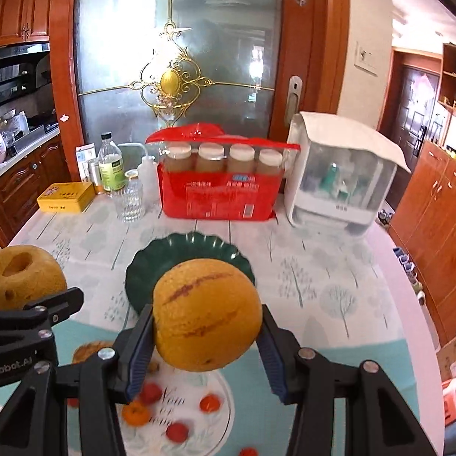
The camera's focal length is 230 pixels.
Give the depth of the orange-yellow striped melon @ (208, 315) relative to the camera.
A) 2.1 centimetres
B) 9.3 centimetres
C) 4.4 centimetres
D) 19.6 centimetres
B
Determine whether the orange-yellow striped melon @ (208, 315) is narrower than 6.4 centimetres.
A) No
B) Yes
B
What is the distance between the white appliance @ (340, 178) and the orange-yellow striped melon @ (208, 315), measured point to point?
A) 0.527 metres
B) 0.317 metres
A
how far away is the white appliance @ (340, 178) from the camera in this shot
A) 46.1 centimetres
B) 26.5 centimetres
A
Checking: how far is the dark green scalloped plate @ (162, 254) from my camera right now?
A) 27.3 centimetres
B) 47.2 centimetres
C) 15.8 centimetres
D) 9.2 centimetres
B
